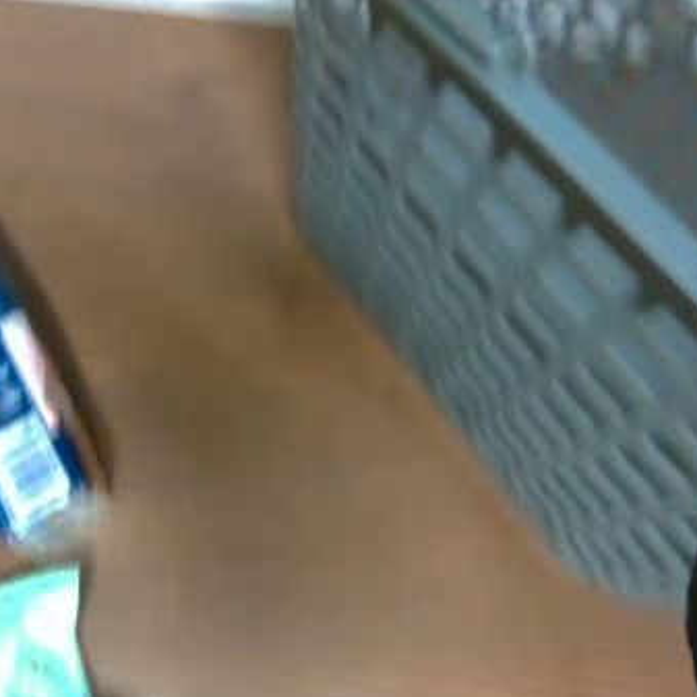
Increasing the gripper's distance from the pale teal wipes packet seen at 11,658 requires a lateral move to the right.
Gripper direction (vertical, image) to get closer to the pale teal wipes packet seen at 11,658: down.
